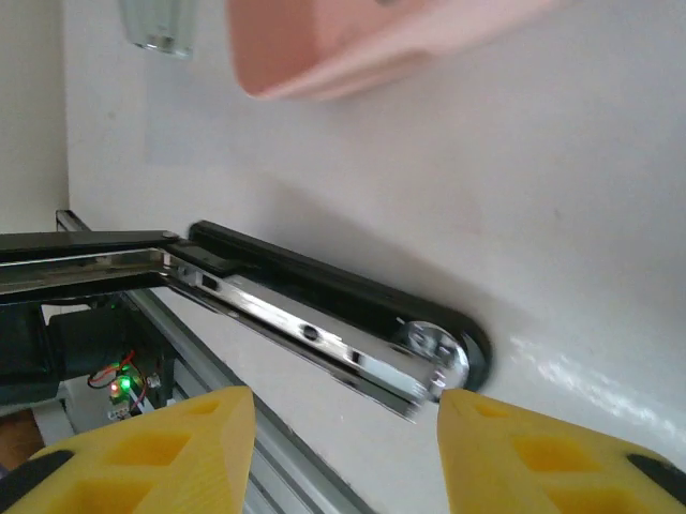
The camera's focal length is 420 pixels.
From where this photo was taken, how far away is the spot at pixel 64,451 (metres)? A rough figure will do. It's roughly 0.06m from the lens.
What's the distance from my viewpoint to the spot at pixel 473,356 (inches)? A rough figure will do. Its depth is about 6in.
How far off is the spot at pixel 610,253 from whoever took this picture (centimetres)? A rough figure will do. Maybe 12cm.
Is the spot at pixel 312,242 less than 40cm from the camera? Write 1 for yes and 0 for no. 1
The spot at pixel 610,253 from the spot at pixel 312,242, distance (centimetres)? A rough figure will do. My estimate is 13cm.
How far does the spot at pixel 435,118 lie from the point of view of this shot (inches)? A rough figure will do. 6in.
